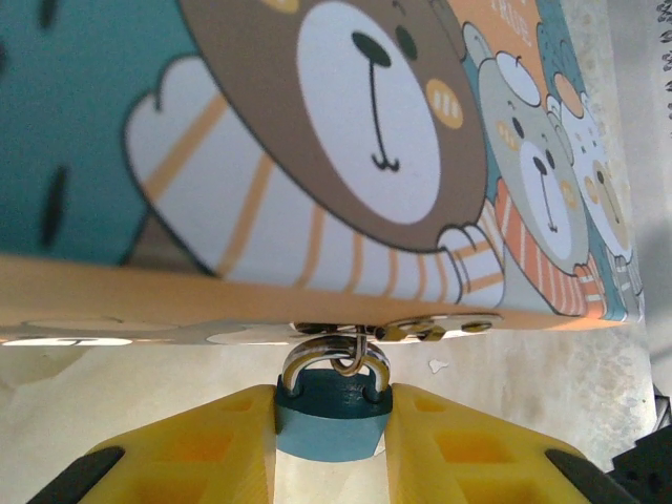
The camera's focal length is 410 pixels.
Check whether the padlock measures more than 1 cm from side to side. Yes or no?
=> yes
How much distance separates the camera from the padlock? (in centimeters) Round it. Tell me briefly.
=> That's 8 cm.
